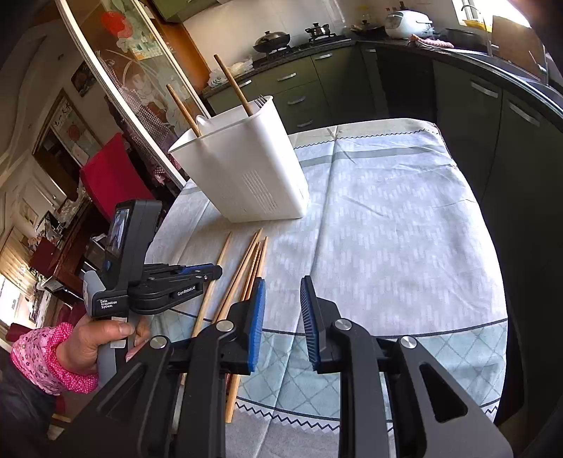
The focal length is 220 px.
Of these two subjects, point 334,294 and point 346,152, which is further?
point 346,152

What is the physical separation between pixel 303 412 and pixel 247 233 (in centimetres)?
25.1

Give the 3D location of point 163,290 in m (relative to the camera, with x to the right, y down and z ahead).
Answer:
(-0.104, 0.052, 0.170)

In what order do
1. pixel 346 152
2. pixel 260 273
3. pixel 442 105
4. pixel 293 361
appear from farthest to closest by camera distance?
pixel 442 105 > pixel 346 152 > pixel 260 273 > pixel 293 361

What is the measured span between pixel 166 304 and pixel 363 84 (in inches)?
74.55

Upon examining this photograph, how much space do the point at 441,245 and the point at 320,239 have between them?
0.149 metres

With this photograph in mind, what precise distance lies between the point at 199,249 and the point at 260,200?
146mm

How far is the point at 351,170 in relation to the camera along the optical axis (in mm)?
317

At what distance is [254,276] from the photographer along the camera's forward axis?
266 mm

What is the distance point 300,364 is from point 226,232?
0.232 meters

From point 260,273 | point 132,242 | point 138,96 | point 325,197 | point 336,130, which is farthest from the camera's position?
point 138,96

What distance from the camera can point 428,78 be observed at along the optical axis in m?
0.615

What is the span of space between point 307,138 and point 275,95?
1353 mm

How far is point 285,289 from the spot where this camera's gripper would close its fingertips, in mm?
117

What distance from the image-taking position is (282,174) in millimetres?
238

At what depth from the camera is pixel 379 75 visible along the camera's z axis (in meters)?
1.094

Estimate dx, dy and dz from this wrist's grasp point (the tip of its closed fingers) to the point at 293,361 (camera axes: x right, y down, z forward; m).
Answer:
(0.013, 0.091, 0.058)

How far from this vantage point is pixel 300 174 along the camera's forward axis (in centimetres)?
27.7

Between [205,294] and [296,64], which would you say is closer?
[205,294]

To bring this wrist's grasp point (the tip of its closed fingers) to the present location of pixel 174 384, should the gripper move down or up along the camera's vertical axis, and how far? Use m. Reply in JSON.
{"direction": "down", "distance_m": 0.020}

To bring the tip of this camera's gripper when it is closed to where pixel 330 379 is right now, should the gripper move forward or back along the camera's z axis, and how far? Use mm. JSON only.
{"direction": "forward", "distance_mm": 34}

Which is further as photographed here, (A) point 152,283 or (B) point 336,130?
(B) point 336,130

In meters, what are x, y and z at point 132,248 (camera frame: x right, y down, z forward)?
(-0.129, 0.014, 0.157)

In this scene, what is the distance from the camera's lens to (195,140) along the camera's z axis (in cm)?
21.5

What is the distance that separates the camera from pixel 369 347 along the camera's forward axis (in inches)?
2.57

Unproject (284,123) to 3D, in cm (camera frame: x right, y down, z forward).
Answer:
(3.7, -91.0, 165.8)

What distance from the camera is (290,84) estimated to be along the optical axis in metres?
1.381
